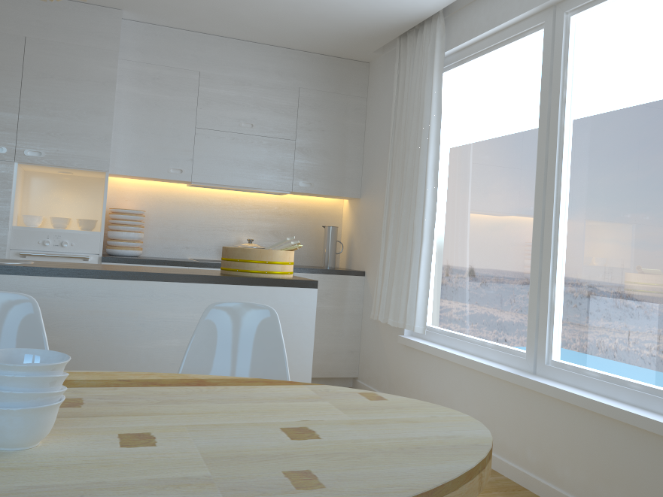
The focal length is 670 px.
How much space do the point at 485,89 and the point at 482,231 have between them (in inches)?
34.5

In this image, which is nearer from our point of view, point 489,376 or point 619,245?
point 619,245

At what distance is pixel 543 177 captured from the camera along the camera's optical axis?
3419 mm

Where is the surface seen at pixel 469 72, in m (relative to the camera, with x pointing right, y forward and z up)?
(0.89, 4.23, 1.13)

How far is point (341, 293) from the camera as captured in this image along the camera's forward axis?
17.4 feet

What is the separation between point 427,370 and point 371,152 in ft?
6.35

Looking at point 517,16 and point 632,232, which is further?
point 517,16

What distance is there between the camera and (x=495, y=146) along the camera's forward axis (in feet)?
12.8

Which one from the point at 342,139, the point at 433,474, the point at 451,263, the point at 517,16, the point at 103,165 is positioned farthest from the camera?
the point at 342,139

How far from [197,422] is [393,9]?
3517 mm

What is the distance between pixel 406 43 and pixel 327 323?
2.23 metres

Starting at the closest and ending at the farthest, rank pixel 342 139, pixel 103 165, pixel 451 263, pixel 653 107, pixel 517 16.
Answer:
pixel 653 107 < pixel 517 16 < pixel 451 263 < pixel 103 165 < pixel 342 139

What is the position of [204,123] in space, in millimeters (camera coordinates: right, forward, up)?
(-977, 5100, 960)

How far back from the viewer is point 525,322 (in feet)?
11.6

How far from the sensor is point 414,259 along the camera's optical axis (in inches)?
172

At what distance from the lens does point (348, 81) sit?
5.50m

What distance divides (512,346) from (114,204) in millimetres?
3261

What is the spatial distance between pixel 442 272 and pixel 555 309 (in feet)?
3.82

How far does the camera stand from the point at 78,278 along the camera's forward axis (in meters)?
2.95

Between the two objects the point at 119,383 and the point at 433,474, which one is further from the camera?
the point at 119,383

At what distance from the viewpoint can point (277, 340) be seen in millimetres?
2380

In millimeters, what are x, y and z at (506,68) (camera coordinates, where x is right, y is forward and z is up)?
(1026, 3840, 1057)

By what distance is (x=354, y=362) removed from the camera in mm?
5362
